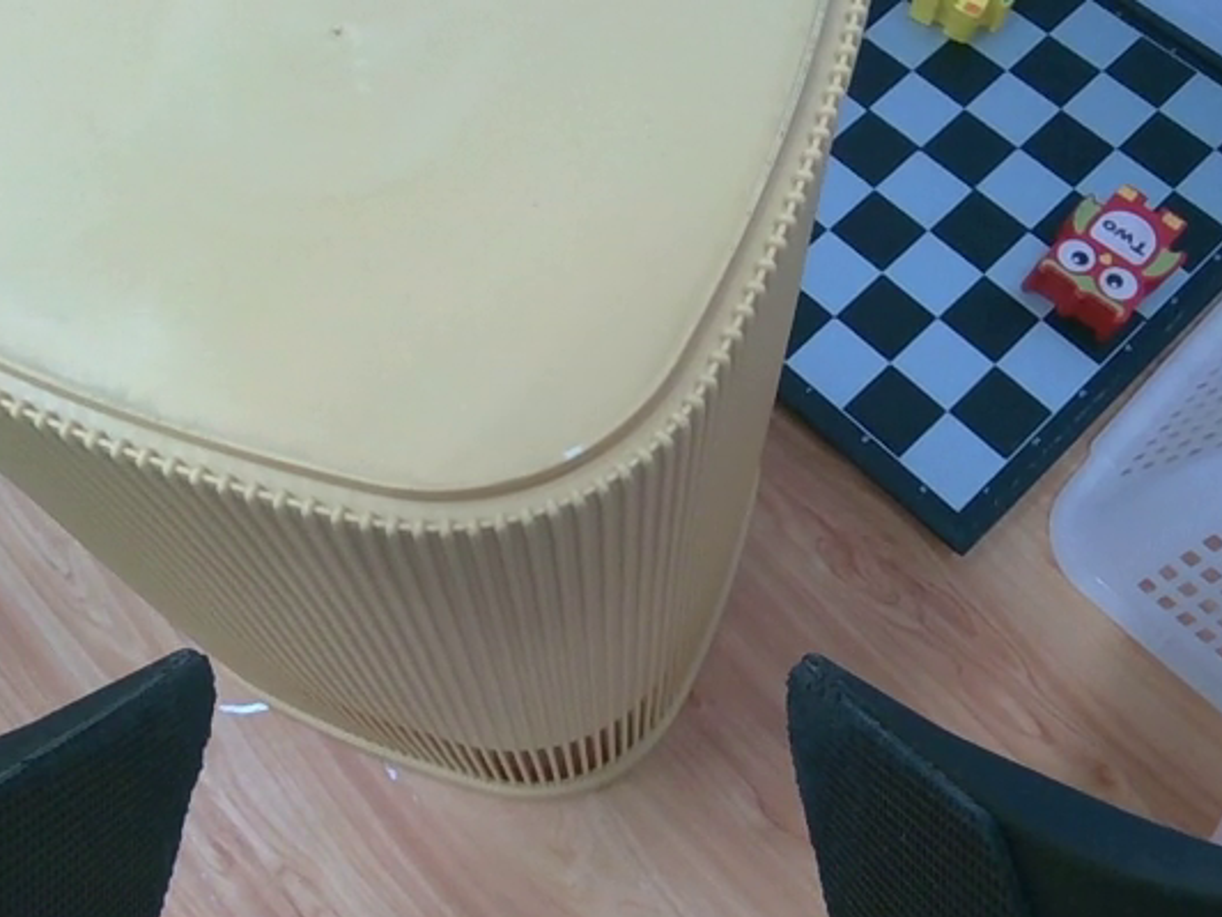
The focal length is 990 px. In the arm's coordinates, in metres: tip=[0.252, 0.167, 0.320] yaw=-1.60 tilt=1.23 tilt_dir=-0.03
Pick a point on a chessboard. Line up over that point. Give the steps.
Chessboard: at (947, 384)
Where the gripper would land: (536, 833)
Offset right in the image ~ 0.198 m
Offset up in the image ~ 0.204 m
Image right, in the arm's axes = (cos(yaw), sin(yaw)) = (cos(-1.60), sin(-1.60)) = (-0.029, -1.000)
Image up, in the arm's axes = (-sin(yaw), cos(yaw)) = (1.000, -0.029)
Move = offset right * image right + offset up * image up = 0.198 * (-0.029, -1.000) + 0.204 * (1.000, -0.029) = (0.198, -0.204) m
Target = tip + move = (0.252, 0.167) + (0.198, -0.204) = (0.450, -0.037) m
Distance to move = sqrt(0.198**2 + (-0.204)**2) = 0.284 m
Lined up before the move (within 0.02 m)? 0.284 >= 0.02, so no
